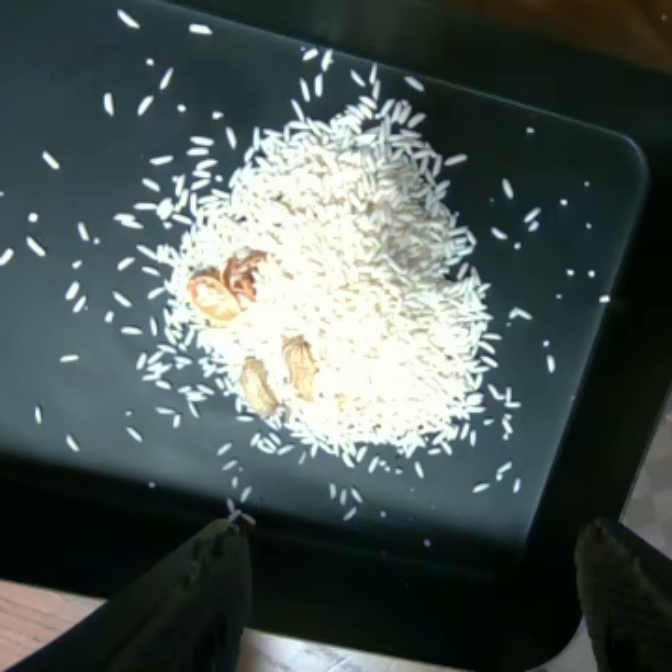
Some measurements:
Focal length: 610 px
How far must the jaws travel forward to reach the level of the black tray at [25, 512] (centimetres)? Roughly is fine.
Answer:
about 9 centimetres
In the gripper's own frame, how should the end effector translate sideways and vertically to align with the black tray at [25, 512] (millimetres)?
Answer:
left by 129 millimetres, down by 70 millimetres
